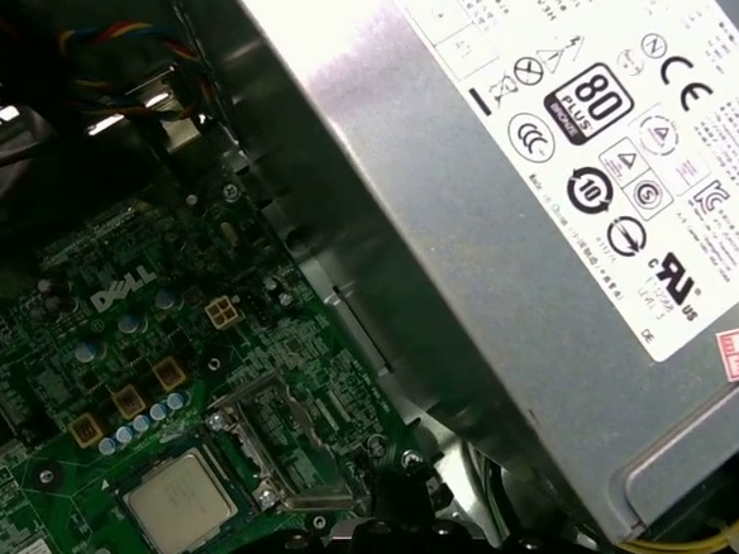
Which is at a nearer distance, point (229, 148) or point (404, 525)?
point (404, 525)

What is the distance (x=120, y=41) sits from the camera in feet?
0.486

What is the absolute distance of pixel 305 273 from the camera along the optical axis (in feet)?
0.700

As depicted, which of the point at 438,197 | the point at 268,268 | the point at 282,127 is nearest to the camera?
the point at 438,197

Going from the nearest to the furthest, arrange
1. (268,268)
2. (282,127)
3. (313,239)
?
1. (282,127)
2. (313,239)
3. (268,268)

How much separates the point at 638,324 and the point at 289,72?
6.0cm

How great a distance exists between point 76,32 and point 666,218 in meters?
0.142

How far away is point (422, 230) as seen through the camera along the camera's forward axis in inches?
2.72

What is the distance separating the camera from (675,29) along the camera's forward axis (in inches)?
2.98

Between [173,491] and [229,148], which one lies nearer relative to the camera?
[173,491]

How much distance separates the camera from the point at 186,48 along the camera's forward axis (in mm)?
138

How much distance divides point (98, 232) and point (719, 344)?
21.1 cm

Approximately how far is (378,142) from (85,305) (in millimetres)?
176

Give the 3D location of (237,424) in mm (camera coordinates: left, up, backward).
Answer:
(52, -58, -197)

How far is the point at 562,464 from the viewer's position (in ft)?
0.217

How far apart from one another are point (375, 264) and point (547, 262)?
1.52 inches

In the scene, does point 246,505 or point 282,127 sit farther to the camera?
point 246,505

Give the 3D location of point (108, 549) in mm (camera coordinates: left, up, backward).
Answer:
(100, -104, -187)

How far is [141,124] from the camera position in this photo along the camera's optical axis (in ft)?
0.582

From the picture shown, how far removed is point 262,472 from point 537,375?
157mm

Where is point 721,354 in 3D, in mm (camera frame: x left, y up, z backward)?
(-50, -11, -70)

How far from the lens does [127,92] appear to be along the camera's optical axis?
17.0cm

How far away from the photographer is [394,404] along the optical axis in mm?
209
